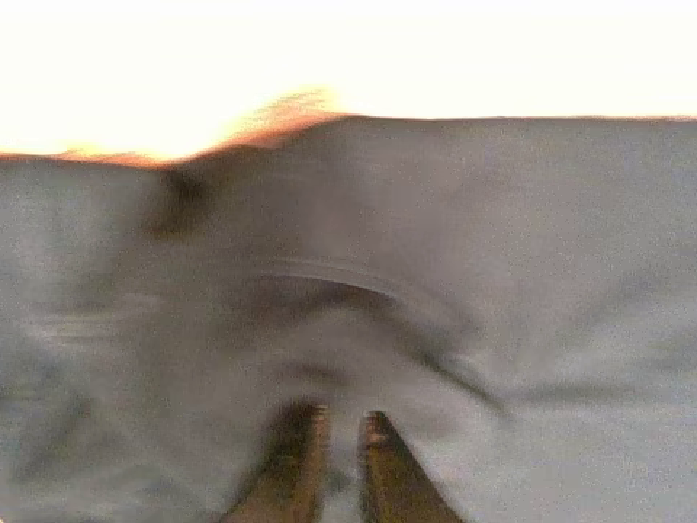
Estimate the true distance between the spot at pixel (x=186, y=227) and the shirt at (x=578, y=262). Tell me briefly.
Best guess: 0.169 m.

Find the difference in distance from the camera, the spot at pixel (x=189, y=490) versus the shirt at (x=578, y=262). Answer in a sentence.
It's 0.040 m farther away.

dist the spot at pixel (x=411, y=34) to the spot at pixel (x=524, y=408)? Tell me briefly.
About 0.175 m, straight-line.

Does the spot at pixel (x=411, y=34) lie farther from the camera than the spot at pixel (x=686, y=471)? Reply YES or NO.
NO.

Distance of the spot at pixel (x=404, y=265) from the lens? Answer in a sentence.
It's about 0.205 m away.

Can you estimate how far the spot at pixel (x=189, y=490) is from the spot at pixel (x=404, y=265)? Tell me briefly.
Looks like 0.163 m.

